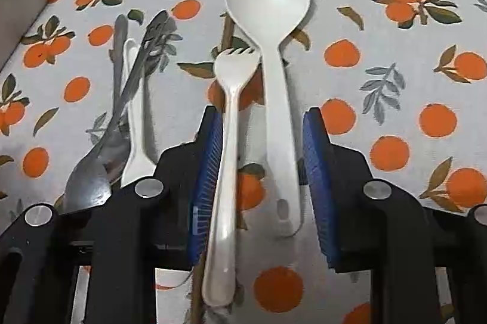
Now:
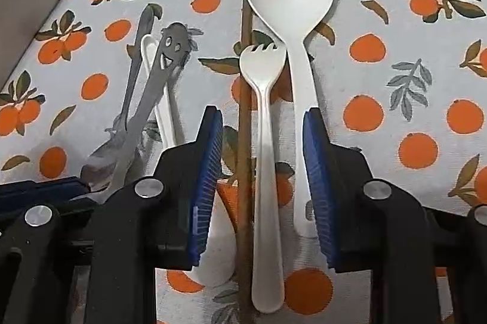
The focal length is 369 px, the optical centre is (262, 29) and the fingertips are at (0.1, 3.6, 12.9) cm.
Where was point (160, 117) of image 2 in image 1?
[133, 119]
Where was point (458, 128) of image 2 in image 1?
[430, 132]
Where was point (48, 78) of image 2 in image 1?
[32, 81]
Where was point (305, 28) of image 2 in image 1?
[281, 34]
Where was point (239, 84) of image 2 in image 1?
[215, 88]
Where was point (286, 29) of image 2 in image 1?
[262, 34]
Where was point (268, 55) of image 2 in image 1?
[241, 59]
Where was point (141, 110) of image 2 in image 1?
[118, 112]
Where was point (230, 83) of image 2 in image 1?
[207, 87]
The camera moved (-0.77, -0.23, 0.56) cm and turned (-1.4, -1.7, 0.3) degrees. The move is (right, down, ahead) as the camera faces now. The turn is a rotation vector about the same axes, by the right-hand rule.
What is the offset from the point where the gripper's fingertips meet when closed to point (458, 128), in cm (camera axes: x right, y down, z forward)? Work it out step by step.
In image 1: (430, 132)
Lens distortion: too large to triangulate
Depth by eye ≈ 16.1 cm
Right of the camera ≈ 9.8 cm
Down from the camera ≈ 5.0 cm
From the fingertips = (right, down, depth) - fingertips = (9.8, 5.0, 16.1) - (0.1, 3.6, 12.9) = (9.7, 1.4, 3.2) cm
Between the fingers? no
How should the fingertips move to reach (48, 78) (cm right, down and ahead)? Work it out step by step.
In image 1: (32, 81)
Lens distortion: too large to triangulate
Depth by eye ≈ 23.0 cm
Right of the camera ≈ -15.3 cm
Down from the camera ≈ 3.6 cm
From the fingertips = (right, down, depth) - fingertips = (-15.3, 3.6, 23.0) - (0.1, 3.6, 12.9) = (-15.4, 0.0, 10.1) cm
Between the fingers? no
